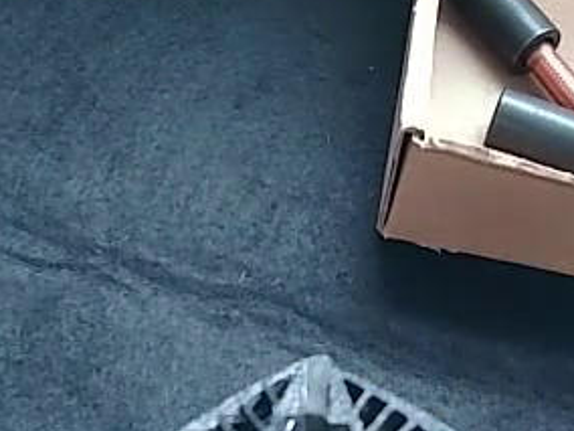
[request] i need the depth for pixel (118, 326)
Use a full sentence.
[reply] From the viewpoint of this photo, pixel (118, 326) is 10.9 inches away.
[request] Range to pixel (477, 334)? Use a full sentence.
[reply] The camera is separated from pixel (477, 334) by 11.4 inches.
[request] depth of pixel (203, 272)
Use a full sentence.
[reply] The z-distance from the camera to pixel (203, 272) is 11.4 inches.
